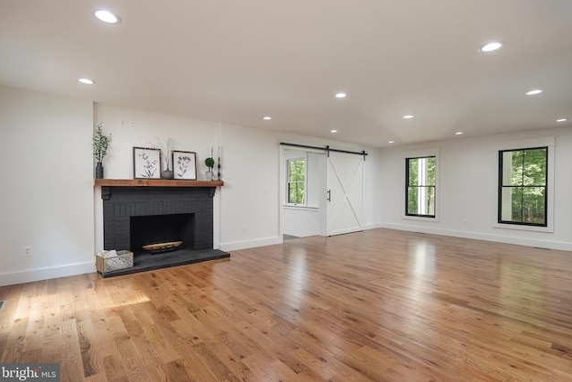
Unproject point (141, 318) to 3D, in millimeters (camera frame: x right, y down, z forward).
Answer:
(-1390, 1221, 2809)

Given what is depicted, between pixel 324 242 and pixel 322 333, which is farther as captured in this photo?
pixel 324 242

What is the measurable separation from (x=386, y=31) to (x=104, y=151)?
165 inches

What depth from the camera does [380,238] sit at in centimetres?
727

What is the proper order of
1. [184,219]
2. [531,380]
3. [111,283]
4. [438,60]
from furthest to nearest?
[184,219]
[111,283]
[438,60]
[531,380]

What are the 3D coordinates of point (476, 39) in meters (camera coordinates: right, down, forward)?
(1.59, -1.26, 2.44)

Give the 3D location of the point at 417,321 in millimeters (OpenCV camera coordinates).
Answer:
(1236, 1232, 2756)

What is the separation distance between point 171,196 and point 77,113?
1823 mm

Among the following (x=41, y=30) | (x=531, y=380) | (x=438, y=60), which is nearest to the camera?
(x=531, y=380)

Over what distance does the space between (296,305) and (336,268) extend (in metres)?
1.59

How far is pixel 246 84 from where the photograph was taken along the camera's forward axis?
141 inches

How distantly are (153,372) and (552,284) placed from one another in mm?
4816

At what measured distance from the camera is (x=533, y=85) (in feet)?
11.6

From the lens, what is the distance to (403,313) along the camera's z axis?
115 inches

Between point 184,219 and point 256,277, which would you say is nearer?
point 256,277

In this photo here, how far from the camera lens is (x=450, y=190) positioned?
7668 millimetres

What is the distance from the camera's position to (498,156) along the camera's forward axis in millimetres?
6867

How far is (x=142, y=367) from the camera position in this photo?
2.04m

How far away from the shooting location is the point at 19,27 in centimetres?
233

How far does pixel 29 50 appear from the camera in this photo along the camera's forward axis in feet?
8.95

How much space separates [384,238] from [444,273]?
292cm

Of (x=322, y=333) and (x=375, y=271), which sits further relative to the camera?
(x=375, y=271)

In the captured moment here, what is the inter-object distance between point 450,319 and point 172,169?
15.0 feet
